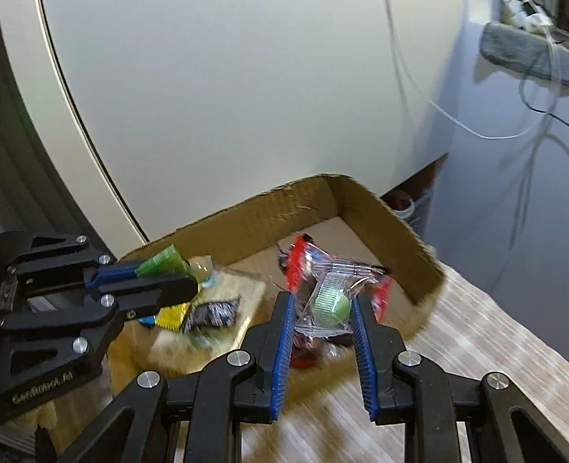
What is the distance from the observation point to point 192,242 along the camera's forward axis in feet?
0.92

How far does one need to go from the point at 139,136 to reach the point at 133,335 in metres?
0.18

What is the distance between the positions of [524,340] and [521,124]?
1.446ft

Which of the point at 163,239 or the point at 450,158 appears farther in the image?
the point at 450,158

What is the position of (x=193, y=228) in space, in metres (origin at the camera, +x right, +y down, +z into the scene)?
(-0.088, -0.002, 0.275)

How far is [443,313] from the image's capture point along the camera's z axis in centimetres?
22.5

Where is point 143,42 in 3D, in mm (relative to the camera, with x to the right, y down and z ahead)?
(-129, -162, 199)

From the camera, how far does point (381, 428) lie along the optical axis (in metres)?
0.17

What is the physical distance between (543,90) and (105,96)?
0.63 m

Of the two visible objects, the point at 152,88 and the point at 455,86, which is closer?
the point at 152,88

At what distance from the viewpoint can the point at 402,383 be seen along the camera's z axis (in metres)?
0.07

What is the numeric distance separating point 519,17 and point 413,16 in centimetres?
30.8

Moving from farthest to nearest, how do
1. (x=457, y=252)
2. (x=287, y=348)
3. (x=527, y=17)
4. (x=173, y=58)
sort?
(x=457, y=252) > (x=527, y=17) > (x=173, y=58) > (x=287, y=348)

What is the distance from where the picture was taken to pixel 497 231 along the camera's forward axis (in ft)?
1.86

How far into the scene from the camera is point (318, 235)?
311mm

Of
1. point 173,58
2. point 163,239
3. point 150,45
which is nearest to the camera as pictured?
point 150,45

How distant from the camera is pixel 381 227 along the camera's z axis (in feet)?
0.84

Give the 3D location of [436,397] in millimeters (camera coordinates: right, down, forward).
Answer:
(36, 42, 58)

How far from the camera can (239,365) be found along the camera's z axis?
76 millimetres

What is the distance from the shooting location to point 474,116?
48.9 centimetres

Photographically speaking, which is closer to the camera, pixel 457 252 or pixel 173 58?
pixel 173 58

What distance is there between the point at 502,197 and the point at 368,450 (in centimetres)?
59.2

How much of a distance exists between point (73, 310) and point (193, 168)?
0.22 m
